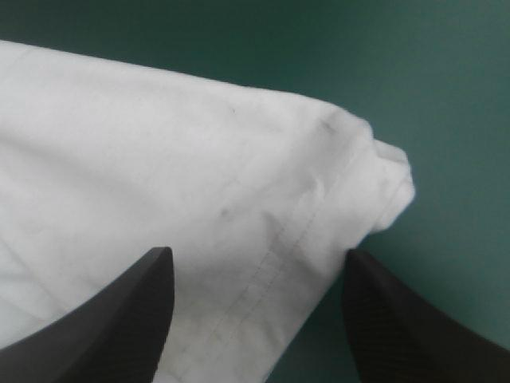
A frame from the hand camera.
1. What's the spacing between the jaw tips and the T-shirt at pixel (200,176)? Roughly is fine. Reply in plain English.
Distance from the fingertips to the T-shirt at pixel (200,176): 4 cm.
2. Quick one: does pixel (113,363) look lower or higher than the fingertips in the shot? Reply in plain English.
Pixel (113,363) is lower in the shot.
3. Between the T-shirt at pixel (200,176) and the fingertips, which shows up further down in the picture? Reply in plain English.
The fingertips are further down in the picture.
